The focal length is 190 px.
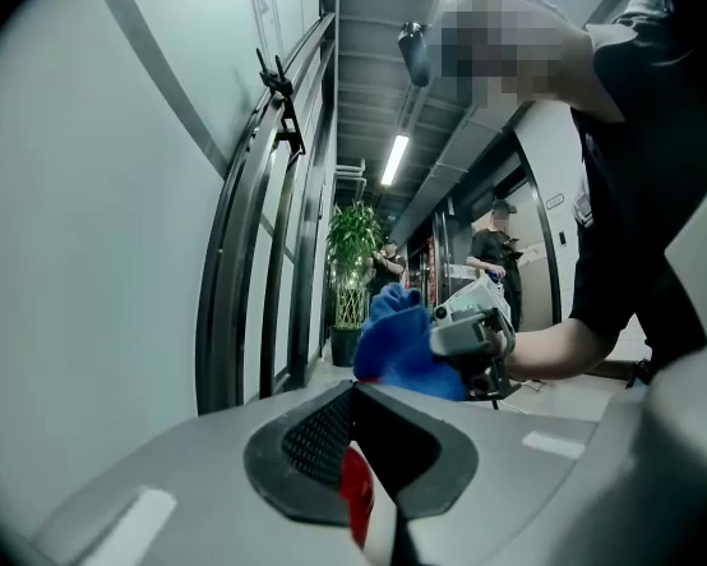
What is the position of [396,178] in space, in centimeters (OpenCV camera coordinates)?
(86.8, -213.2, 362.2)

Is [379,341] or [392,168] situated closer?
[379,341]

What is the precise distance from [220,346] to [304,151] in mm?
728

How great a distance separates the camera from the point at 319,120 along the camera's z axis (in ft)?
4.662

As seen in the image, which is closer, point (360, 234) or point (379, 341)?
point (379, 341)

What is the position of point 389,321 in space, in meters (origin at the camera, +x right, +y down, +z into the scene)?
(0.032, 0.033, 0.164)

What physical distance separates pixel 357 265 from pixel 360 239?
0.896 feet

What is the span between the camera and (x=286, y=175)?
2.044 feet

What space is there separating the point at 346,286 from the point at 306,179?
1155 mm

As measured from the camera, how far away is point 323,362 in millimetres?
2014

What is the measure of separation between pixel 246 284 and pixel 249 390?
0.349 meters

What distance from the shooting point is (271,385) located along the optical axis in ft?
1.654

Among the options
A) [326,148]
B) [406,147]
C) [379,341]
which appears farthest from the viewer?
[406,147]

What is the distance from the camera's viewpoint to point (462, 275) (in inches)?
126.49

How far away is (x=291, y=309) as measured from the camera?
1.129m

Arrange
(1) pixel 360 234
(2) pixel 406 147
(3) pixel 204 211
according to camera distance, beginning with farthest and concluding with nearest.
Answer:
(2) pixel 406 147 > (1) pixel 360 234 > (3) pixel 204 211

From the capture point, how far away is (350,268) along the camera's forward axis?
2.054 metres

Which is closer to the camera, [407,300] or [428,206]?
[407,300]

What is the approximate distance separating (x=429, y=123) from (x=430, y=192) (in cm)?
134.7

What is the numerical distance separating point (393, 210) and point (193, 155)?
4.885 meters

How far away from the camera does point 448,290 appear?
10.549 ft

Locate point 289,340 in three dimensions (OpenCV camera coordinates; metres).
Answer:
(-0.383, 0.340, 1.082)

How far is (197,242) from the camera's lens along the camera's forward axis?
31.1cm
